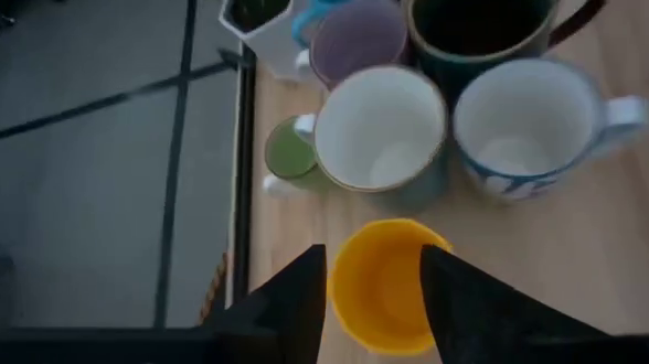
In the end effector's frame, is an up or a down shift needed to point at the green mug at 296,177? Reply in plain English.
In the gripper frame, pointing straight at the green mug at 296,177 requires the gripper to move down.

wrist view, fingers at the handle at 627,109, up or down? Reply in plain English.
From the wrist cam's viewpoint, getting the tool on the handle at 627,109 means going up.

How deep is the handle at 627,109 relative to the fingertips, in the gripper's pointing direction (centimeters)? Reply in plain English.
Only counting the approach direction, the handle at 627,109 is forward of the fingertip plane by 12.1 cm.

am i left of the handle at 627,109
Yes

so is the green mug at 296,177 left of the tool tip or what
Yes

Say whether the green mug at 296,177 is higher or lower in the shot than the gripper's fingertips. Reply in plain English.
In the shot, the green mug at 296,177 appears higher than the gripper's fingertips.

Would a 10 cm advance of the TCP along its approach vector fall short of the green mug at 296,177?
Yes

